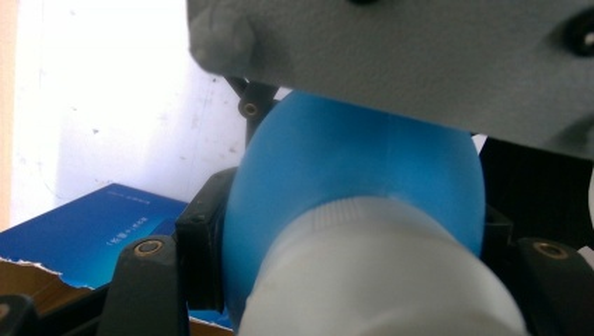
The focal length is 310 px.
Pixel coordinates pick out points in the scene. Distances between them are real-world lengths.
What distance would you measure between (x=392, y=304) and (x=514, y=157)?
36.4cm

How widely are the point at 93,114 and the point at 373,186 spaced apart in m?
0.36

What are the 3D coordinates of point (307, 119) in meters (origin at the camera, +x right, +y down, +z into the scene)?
(0.003, -0.013, 0.082)

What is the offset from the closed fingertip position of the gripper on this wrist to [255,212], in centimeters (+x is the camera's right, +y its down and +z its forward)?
(-2.1, 0.5, -3.0)

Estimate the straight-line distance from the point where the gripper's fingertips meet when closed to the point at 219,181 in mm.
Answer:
39

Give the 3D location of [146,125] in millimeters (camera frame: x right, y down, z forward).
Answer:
(-167, -48, 335)

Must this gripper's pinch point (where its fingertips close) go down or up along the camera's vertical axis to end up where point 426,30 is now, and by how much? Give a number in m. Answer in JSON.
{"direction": "up", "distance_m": 0.027}

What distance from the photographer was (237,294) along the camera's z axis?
88 millimetres

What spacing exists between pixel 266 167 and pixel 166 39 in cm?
29.1

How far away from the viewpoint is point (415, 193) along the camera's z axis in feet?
0.25

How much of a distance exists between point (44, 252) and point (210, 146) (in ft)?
0.56

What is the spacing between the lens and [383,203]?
0.232 feet

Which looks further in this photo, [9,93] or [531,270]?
[9,93]

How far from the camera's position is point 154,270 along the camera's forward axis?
74mm

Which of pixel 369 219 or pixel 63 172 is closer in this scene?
pixel 369 219

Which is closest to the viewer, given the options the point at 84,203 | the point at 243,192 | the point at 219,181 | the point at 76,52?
the point at 243,192

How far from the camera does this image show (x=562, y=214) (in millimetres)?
345

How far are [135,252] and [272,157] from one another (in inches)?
1.76

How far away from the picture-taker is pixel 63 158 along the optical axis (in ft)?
1.15

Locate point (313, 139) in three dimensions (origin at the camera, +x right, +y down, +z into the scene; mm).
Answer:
(4, -8, 80)

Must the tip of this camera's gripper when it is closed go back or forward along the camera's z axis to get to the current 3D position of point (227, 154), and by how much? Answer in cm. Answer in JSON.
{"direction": "forward", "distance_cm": 22.6}

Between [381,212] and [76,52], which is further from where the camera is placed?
[76,52]

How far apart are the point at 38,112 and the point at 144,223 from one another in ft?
0.62

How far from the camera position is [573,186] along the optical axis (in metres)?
0.34

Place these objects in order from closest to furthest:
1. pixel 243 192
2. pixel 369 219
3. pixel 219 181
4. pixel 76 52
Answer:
pixel 369 219 < pixel 243 192 < pixel 219 181 < pixel 76 52

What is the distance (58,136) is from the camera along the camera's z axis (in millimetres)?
343

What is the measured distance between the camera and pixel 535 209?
0.35 meters
